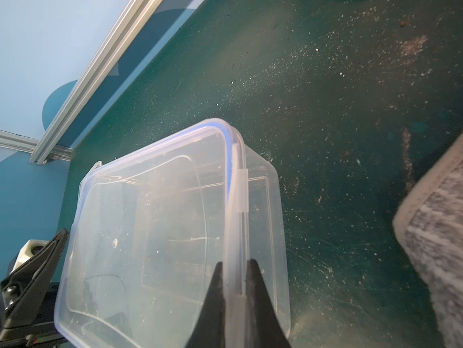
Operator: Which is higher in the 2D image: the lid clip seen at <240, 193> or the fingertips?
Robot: the lid clip seen at <240, 193>
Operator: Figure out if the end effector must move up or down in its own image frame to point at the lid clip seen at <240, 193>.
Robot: up
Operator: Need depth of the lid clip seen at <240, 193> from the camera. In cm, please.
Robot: roughly 10cm
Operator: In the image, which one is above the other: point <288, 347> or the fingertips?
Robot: the fingertips
